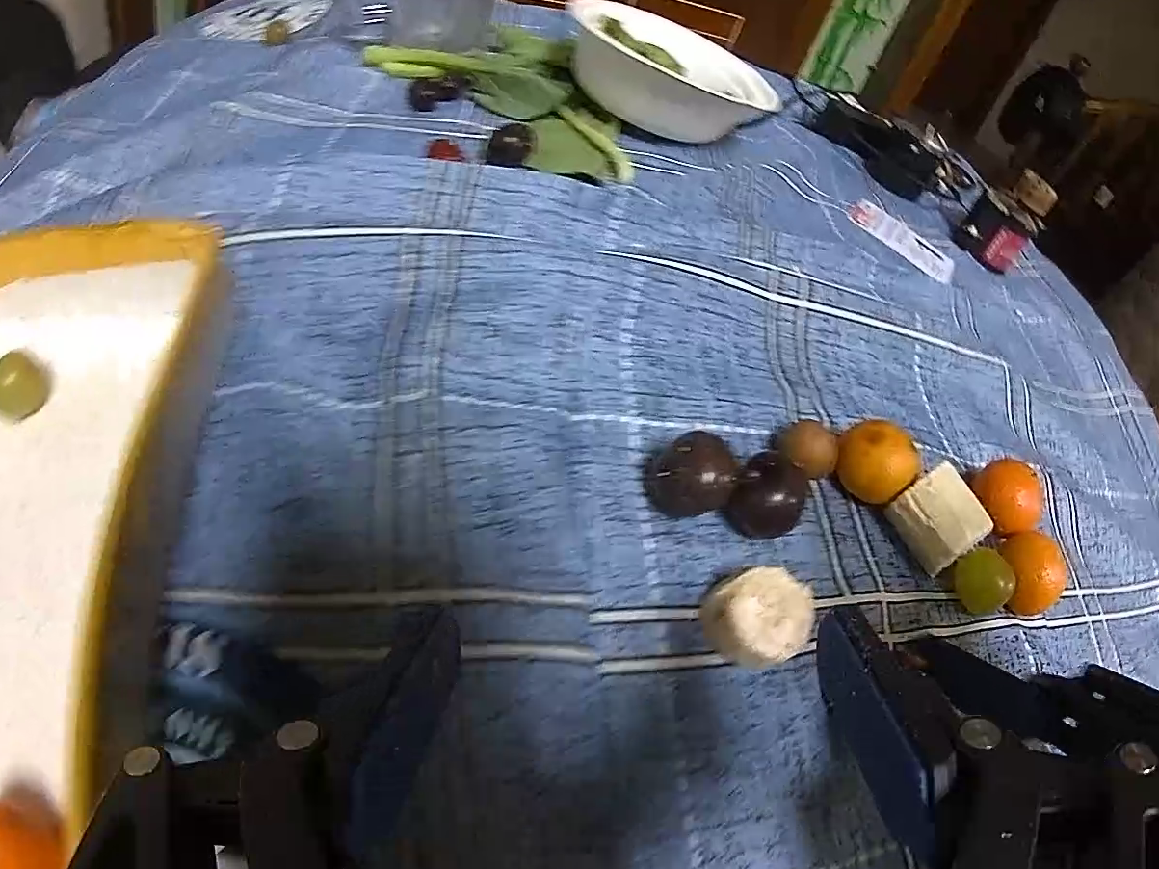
the dark purple round fruit near column 767, row 498 measured width (inches) = 0.9
estimated 3D distance, the dark purple round fruit near column 767, row 498 to the orange near column 880, row 460 (inches) = 2.1
